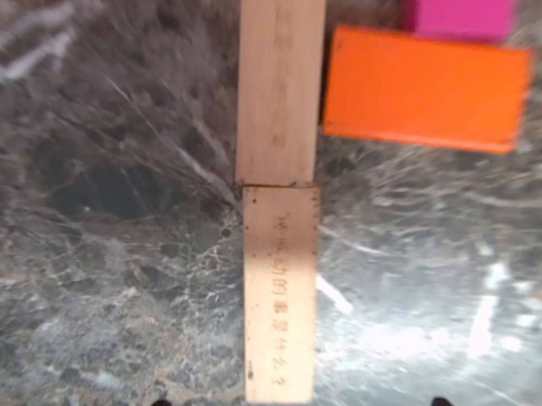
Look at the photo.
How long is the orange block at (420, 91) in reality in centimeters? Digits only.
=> 6.0
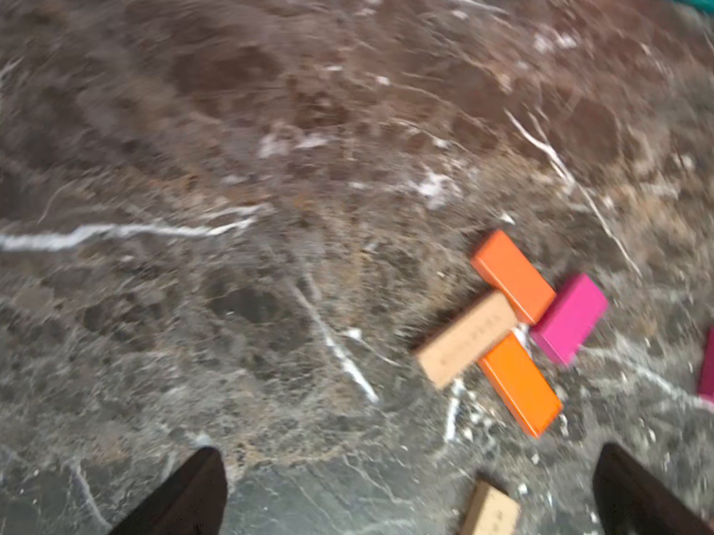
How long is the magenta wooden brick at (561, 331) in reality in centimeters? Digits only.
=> 6.4
